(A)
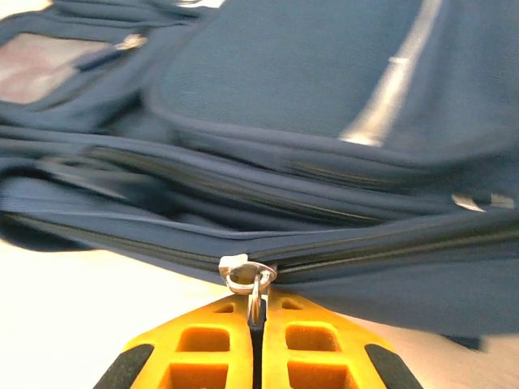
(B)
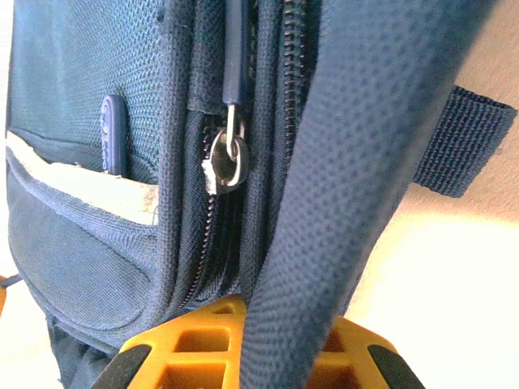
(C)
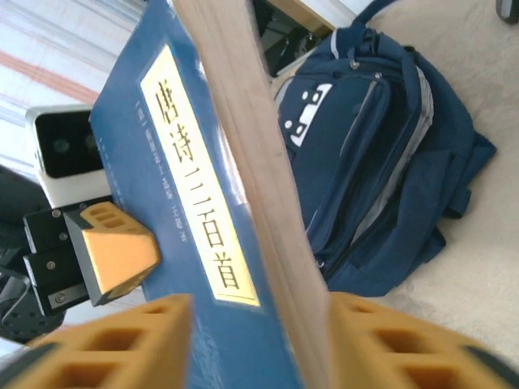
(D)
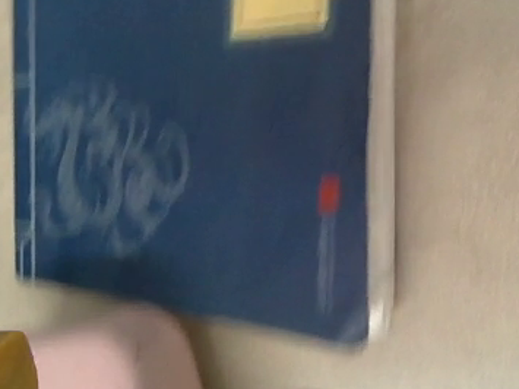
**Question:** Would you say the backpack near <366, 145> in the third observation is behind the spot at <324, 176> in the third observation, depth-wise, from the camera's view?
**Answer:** no

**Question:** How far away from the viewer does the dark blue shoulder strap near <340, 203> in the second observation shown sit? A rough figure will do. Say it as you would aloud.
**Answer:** forty-eight millimetres

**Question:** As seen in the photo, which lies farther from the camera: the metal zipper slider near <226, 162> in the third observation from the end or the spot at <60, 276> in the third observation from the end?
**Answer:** the spot at <60, 276> in the third observation from the end

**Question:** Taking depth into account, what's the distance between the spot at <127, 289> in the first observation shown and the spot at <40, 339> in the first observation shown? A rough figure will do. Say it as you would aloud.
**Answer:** sixty-four millimetres

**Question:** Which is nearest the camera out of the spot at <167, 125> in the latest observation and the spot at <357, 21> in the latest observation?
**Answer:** the spot at <357, 21> in the latest observation

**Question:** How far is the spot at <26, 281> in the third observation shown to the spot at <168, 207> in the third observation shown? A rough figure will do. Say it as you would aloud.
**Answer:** one hundred fourteen millimetres

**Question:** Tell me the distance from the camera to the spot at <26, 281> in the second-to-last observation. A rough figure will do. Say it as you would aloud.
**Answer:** one hundred seventy-six millimetres

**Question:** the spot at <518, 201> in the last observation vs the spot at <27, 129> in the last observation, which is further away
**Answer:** the spot at <27, 129> in the last observation

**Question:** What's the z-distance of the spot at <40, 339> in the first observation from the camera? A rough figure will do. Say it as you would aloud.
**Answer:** two hundred four millimetres

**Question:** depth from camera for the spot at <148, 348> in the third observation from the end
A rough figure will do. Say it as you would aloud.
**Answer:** sixty-two millimetres

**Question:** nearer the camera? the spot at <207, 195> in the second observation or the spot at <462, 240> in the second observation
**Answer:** the spot at <207, 195> in the second observation

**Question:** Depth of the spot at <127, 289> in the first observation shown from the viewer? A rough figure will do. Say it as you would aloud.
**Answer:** two hundred eight millimetres

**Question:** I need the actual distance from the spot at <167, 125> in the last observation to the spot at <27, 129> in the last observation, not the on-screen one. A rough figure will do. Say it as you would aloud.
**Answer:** fifty-nine millimetres

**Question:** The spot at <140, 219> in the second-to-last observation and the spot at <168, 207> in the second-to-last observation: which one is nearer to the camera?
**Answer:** the spot at <168, 207> in the second-to-last observation

